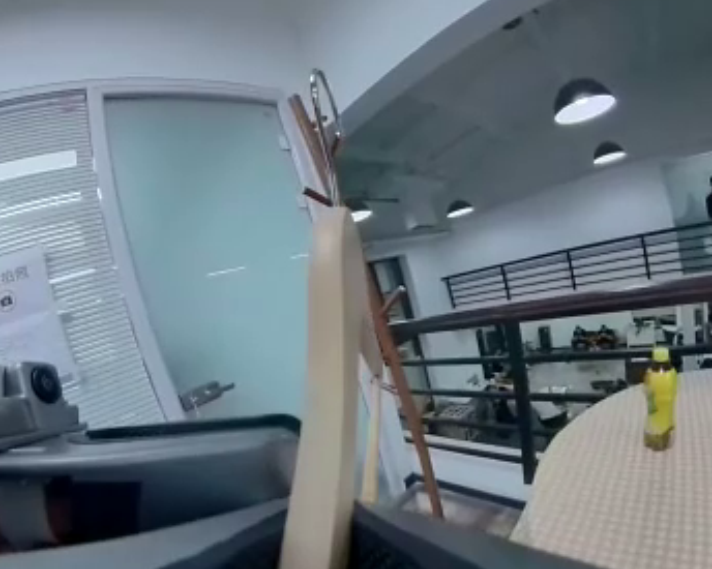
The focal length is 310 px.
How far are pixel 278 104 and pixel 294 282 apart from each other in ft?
3.404

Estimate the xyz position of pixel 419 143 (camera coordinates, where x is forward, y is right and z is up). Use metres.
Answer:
(5.656, 1.160, 2.596)

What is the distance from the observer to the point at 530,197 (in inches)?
259.99

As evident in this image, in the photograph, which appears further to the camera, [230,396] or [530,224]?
[530,224]

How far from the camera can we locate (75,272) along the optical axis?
88.6cm

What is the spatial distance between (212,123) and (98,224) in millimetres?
757

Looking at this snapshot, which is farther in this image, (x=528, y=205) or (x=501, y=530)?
(x=528, y=205)

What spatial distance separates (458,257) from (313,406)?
828.3 cm

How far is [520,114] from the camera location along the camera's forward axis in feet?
16.520

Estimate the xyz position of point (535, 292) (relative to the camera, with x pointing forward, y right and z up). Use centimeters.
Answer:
(688.6, 417.3, -8.3)

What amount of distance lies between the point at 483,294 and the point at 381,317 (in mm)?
7478

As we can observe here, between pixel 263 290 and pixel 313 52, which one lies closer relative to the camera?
pixel 263 290

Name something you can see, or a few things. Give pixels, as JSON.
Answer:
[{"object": "black railing", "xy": [642, 296]}, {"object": "hanger", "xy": [325, 421]}, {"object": "yellow bottle", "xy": [663, 400]}]

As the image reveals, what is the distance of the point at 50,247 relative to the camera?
83.9 cm

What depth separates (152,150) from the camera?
46.89 inches

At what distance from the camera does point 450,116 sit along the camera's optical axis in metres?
4.909

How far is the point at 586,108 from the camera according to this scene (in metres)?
2.186

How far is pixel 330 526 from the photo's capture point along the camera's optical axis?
65 mm
